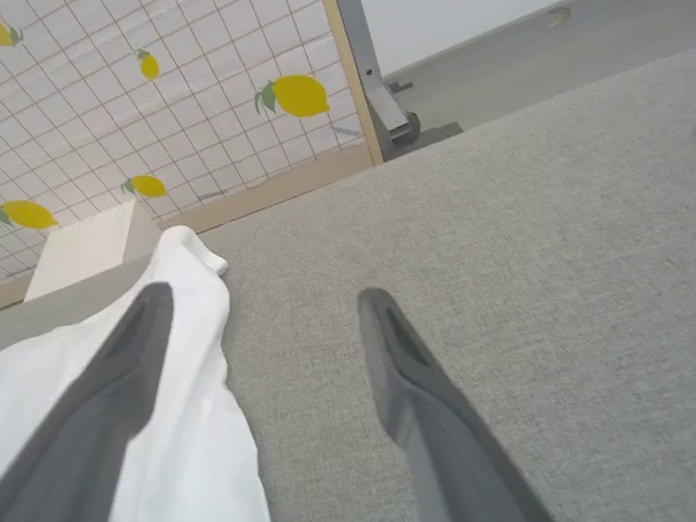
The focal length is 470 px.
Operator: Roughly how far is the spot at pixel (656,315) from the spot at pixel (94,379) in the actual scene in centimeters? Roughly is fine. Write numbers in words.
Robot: Twenty-three centimetres
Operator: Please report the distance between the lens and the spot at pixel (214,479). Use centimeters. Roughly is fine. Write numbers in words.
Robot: Twenty-one centimetres
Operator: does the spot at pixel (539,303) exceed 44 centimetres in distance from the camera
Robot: No
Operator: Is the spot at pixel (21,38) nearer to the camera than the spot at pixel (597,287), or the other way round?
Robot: The spot at pixel (597,287)
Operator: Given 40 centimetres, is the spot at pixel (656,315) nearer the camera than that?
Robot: Yes
